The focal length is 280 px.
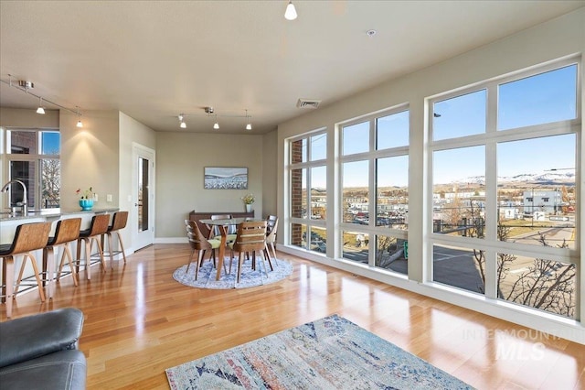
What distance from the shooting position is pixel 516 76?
9.24ft

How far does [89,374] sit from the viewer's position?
191cm

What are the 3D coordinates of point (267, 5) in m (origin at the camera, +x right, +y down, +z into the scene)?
(-0.20, -1.53, 2.27)

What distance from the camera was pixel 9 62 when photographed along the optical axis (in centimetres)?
322

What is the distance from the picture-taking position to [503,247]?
2887mm

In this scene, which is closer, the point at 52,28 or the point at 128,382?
the point at 128,382

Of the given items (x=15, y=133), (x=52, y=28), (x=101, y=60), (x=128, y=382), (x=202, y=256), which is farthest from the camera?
(x=15, y=133)

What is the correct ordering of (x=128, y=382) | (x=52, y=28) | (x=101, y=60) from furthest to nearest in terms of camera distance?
(x=101, y=60) → (x=52, y=28) → (x=128, y=382)

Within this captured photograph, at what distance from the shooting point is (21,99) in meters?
4.60

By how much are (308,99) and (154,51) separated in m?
2.36

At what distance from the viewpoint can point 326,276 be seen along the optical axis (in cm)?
427

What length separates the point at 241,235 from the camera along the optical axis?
12.7ft

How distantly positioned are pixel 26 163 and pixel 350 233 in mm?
6201

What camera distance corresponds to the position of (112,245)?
5.23 m

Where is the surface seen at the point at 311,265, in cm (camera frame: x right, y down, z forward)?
(33, 124, 489)

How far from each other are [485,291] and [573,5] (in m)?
2.70

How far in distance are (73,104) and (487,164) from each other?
6276 millimetres

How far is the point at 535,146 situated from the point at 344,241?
288 centimetres

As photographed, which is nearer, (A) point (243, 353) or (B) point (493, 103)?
(A) point (243, 353)

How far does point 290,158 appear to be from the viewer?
620cm

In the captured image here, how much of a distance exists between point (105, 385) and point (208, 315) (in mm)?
1112

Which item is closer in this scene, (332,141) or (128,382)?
(128,382)

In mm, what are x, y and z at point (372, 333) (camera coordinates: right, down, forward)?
(714, 1236, 2490)
